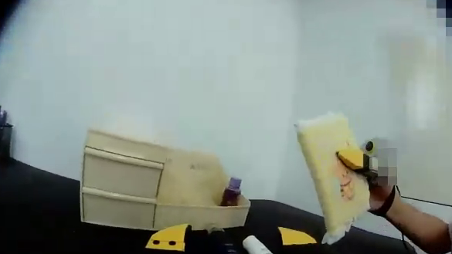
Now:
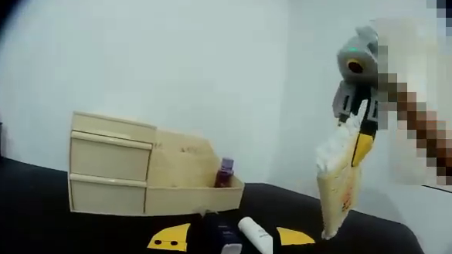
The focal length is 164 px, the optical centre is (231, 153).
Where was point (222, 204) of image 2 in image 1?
[228, 221]
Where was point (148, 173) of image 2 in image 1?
[159, 190]
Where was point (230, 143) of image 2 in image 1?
[239, 160]
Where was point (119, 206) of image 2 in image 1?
[129, 220]
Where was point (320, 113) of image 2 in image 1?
hidden
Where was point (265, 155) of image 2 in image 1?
[272, 172]
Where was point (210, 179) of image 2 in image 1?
[218, 197]
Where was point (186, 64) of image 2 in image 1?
[197, 81]
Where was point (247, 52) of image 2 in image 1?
[257, 70]
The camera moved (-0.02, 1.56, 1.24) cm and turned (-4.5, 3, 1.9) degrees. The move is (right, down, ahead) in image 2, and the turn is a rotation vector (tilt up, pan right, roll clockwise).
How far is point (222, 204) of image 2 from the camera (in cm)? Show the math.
Match in image 1: (228, 221)
Lens distortion: small
Corrected for the turn = (228, 221) rotated by (4.5, -3, -1.9) degrees = (222, 207)
Shift in y = 207 - 204 = 3 px, too small to triangulate
Estimated depth ≈ 33.3 cm
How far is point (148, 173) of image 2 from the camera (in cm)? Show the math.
Match in image 1: (159, 190)
Lens distortion: too large to triangulate
Estimated depth ≈ 22.8 cm
